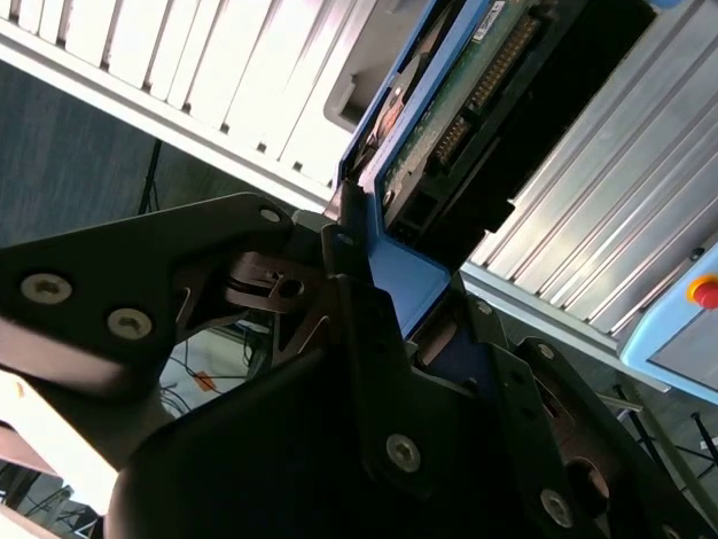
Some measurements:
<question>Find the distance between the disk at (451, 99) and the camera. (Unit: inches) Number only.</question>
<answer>5.0</answer>
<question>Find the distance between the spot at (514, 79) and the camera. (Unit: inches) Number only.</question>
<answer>4.2</answer>
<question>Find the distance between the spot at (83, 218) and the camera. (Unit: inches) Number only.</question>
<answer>54.7</answer>
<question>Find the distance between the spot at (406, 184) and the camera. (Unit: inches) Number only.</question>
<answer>5.1</answer>
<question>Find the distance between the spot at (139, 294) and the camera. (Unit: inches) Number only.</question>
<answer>2.9</answer>
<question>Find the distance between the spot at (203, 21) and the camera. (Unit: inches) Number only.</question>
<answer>15.6</answer>
